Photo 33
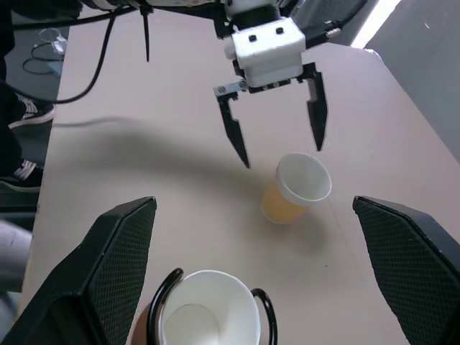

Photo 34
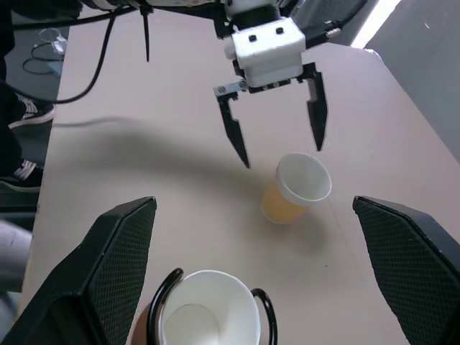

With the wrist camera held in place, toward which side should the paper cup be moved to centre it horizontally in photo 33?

Left.

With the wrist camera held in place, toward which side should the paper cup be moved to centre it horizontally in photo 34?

Left.

